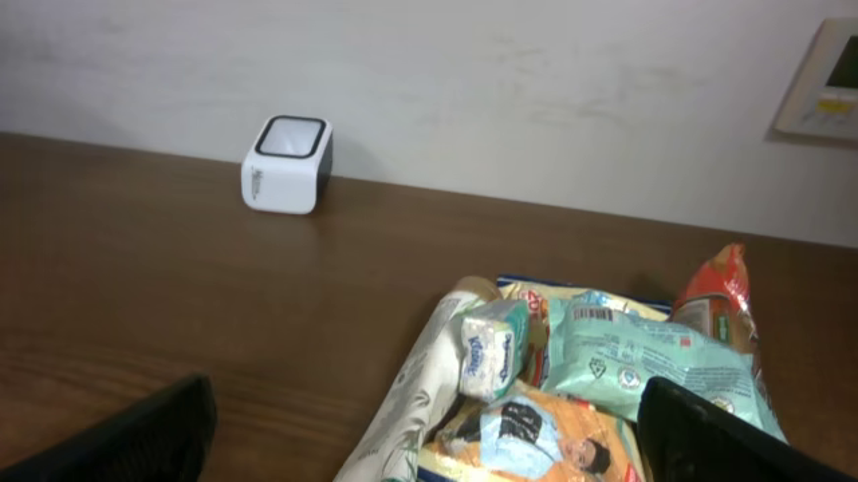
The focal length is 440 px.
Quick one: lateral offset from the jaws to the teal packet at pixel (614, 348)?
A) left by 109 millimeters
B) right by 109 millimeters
B) right by 109 millimeters
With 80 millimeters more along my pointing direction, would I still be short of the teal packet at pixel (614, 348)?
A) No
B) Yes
B) Yes
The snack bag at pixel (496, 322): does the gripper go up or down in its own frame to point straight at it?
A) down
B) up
A) down
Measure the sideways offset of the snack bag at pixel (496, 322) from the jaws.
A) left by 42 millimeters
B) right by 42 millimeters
B) right by 42 millimeters
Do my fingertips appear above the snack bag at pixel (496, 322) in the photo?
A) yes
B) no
B) no
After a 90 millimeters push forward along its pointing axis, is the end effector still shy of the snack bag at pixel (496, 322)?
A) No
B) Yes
B) Yes
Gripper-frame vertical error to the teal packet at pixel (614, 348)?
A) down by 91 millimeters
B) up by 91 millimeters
A) down by 91 millimeters
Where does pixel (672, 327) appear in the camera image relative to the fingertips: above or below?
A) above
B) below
A) above
